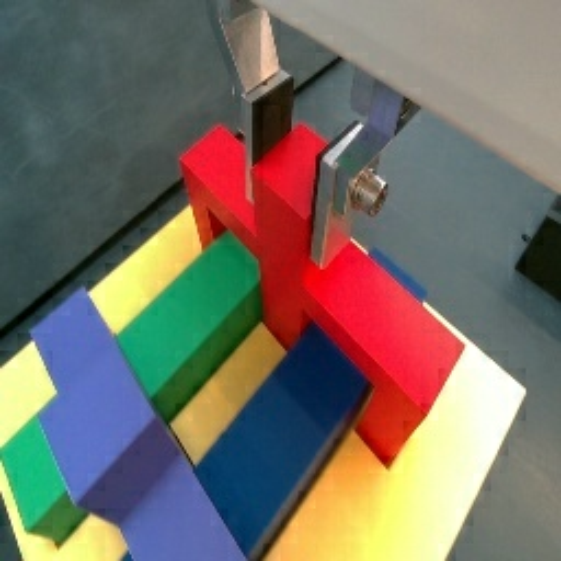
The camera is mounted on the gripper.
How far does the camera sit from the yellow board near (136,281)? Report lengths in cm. 23.6 centimetres.
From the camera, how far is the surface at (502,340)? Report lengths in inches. Estimated at 10.2 inches.
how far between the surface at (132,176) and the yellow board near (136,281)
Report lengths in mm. About 126 millimetres apart.
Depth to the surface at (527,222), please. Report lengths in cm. The depth is 31.0 centimetres.
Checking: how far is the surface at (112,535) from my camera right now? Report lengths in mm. That's 167 millimetres.
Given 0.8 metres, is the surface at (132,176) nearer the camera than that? yes
